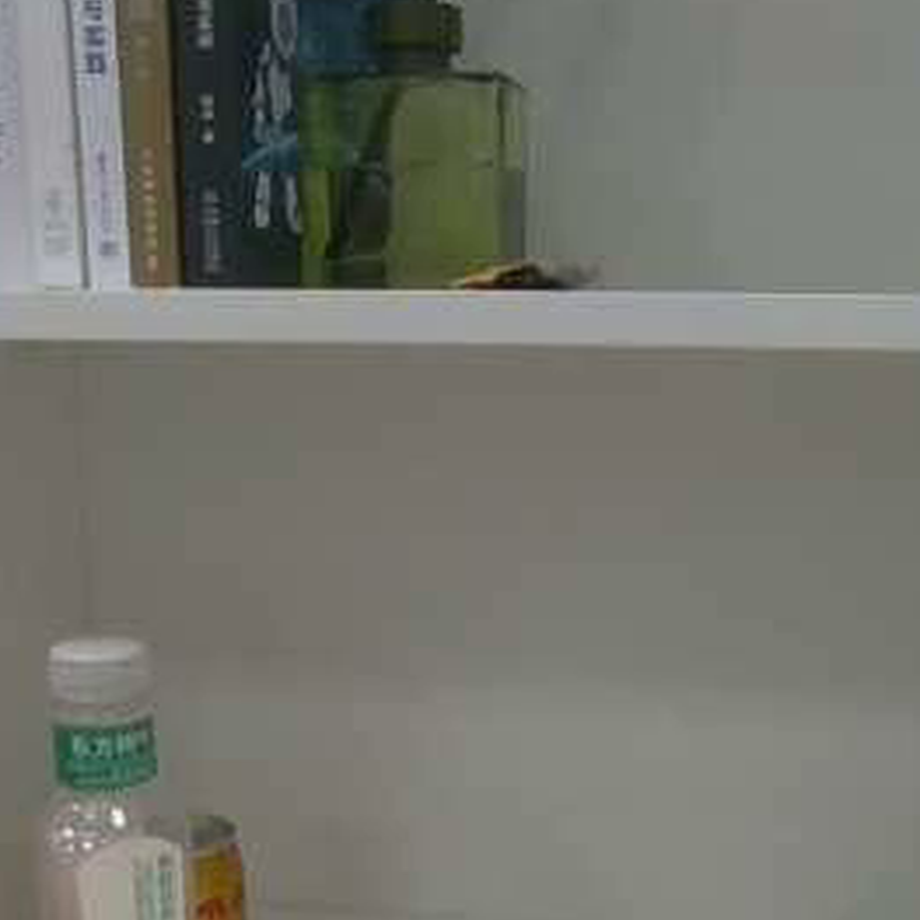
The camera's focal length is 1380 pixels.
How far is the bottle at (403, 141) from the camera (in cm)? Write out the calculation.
Physical span ≈ 9.4 cm
Opposite edges: (302, 141), (522, 141)
Apparent span = 522 − 302 = 220 px
Distance = focal length × physical span / apparent span = 1380 × 9.4 / 220 = 59.0 cm
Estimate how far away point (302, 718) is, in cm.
77.5
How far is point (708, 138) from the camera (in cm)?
67.1
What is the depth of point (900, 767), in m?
0.731
